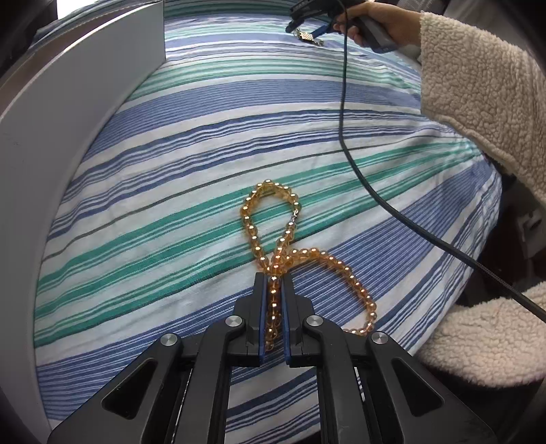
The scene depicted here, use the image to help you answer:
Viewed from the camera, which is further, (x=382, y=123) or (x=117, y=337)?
(x=382, y=123)

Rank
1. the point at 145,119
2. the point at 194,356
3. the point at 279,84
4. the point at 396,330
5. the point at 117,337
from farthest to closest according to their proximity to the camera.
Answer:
the point at 279,84
the point at 145,119
the point at 396,330
the point at 117,337
the point at 194,356

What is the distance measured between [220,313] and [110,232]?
0.094 meters

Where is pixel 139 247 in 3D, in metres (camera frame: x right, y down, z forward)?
(-0.086, 0.013, 0.117)

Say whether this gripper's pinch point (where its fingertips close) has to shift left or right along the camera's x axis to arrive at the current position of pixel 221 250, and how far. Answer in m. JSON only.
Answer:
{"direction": "left", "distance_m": 0.031}

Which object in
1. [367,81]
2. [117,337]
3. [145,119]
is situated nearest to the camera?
[117,337]

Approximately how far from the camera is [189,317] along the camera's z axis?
0.110 meters

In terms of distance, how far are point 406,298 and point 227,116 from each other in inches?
8.91

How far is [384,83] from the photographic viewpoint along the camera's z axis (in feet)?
0.976

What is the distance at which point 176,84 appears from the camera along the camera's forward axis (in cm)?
18.1

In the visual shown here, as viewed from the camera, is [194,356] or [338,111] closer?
[194,356]

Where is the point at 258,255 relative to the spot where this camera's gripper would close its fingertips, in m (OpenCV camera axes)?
(-0.008, -0.017, 0.001)

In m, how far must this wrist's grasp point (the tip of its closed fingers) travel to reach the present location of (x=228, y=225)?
0.046

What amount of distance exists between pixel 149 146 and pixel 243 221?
10.5 centimetres

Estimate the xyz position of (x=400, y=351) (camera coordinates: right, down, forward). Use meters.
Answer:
(0.045, 0.044, 0.054)

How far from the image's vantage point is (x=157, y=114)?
158 mm

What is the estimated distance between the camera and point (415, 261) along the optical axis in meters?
0.160

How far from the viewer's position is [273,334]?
0.113 m

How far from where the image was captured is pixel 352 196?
0.168 metres

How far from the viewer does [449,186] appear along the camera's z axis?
222 millimetres

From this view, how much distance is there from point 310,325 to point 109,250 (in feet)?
0.430

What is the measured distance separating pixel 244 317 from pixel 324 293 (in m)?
0.070

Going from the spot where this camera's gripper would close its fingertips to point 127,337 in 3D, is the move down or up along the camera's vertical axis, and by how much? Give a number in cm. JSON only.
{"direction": "down", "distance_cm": 3.4}

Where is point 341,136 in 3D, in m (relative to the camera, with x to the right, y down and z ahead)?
(0.072, -0.093, 0.195)

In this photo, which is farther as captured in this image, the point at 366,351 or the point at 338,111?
the point at 338,111

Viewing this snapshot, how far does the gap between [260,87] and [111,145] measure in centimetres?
16.7

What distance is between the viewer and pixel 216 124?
0.547 ft
